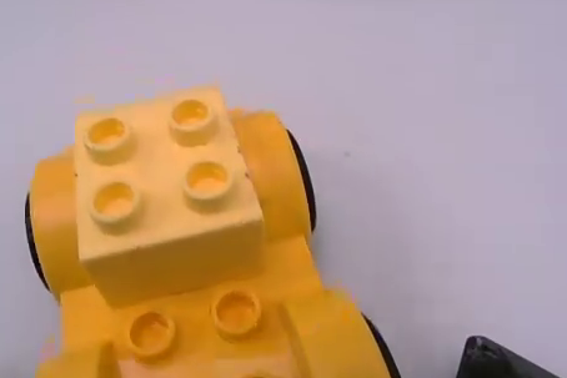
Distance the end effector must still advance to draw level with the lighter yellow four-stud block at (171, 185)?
0.9 centimeters.
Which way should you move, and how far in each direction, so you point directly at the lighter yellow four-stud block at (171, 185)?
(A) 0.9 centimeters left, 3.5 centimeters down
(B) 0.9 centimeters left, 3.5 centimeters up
B
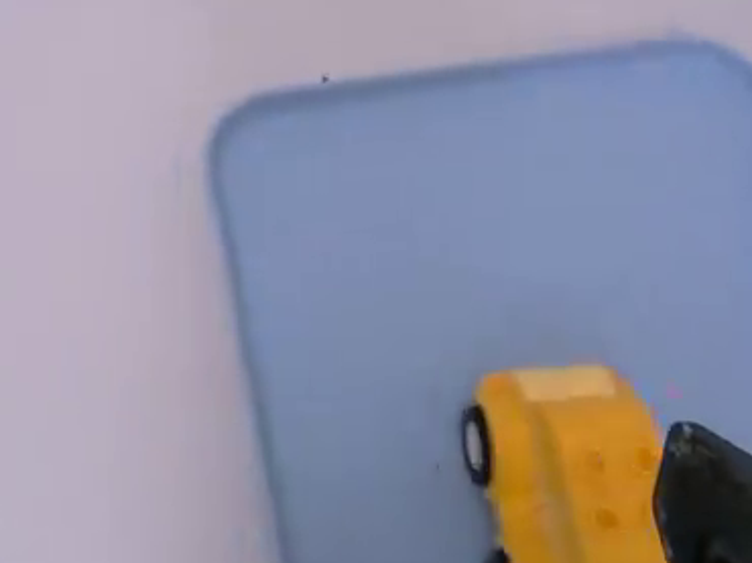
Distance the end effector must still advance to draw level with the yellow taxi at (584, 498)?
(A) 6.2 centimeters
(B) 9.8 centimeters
B
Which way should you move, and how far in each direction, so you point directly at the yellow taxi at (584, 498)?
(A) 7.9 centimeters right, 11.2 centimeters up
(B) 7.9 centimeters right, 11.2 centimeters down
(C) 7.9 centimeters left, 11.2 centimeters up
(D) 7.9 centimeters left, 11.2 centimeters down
B
